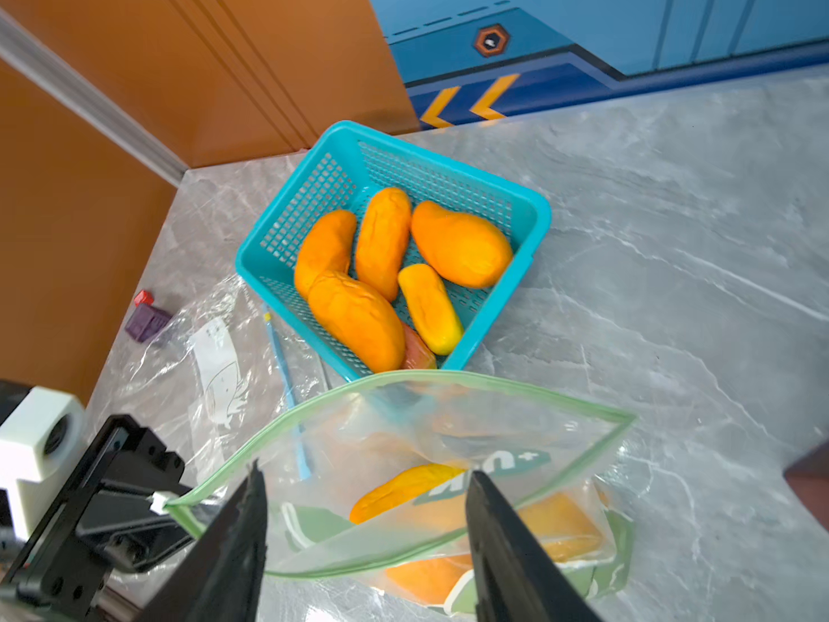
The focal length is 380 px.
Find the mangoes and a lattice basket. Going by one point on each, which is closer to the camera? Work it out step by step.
Mangoes: pixel (461, 244), depth ≈ 44.0 cm
Lattice basket: pixel (535, 219), depth ≈ 38.7 cm
Comparison: 38.7 < 44.0
Closer: lattice basket
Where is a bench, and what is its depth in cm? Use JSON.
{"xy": [716, 236], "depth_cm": 40.1}
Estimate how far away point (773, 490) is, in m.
0.315
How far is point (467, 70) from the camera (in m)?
0.543
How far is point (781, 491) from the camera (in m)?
0.313
